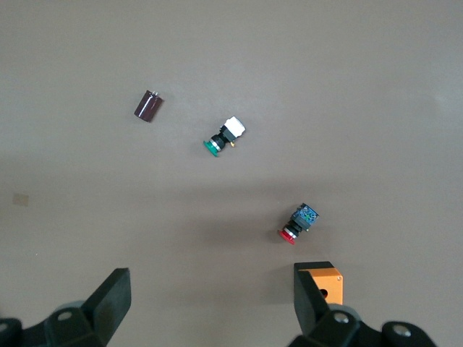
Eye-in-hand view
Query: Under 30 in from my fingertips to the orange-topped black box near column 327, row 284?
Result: Yes.
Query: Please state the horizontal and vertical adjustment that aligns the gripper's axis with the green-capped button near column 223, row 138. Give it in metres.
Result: 0.005 m left, then 0.085 m up.
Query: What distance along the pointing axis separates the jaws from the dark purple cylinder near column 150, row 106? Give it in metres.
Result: 0.367 m.
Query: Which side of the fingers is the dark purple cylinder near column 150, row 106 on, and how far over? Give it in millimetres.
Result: 138 mm left.
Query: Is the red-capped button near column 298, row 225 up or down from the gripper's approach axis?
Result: Down.
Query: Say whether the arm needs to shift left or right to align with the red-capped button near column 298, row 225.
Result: Right.
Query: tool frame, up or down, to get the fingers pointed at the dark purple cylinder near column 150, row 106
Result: Up.
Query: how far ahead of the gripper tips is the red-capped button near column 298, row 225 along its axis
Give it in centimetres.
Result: 37.1 cm.
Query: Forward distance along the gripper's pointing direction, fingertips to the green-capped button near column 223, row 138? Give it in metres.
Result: 0.370 m.
